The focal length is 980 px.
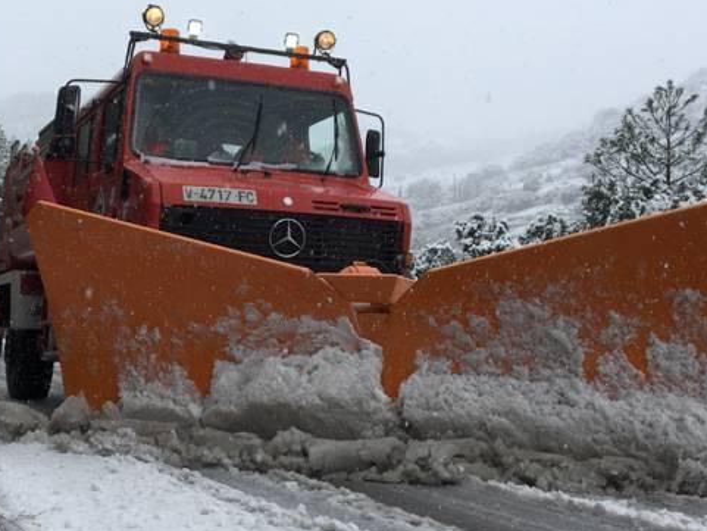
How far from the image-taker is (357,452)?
464 centimetres

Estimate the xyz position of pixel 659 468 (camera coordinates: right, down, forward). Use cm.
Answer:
(136, 90, 454)

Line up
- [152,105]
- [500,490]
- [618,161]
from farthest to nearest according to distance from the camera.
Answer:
[618,161] > [152,105] > [500,490]

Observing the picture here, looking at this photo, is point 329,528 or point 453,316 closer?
point 329,528

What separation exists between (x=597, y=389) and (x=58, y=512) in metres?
2.47

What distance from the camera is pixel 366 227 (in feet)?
20.4

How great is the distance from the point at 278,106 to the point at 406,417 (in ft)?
9.68

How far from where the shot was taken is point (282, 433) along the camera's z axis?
4795 mm

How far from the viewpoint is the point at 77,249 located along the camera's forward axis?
197 inches

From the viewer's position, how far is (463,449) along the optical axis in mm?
4729

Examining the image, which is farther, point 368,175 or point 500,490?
point 368,175

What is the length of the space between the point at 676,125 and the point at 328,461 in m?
23.2

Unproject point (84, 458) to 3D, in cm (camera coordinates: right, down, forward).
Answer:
(-133, 96, 479)

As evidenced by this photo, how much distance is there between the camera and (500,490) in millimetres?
4484

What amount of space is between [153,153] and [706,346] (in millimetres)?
3632

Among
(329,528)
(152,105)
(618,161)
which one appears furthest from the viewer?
(618,161)

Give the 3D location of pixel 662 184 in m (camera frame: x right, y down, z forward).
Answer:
(7.27, -1.92, 24.02)

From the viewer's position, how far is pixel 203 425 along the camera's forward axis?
493cm

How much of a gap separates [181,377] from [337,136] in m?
2.82

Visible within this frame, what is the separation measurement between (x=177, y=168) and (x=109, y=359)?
165 cm

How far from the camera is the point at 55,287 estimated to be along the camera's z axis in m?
5.07

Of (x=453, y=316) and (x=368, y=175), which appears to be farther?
(x=368, y=175)

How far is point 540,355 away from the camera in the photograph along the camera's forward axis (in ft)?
15.5
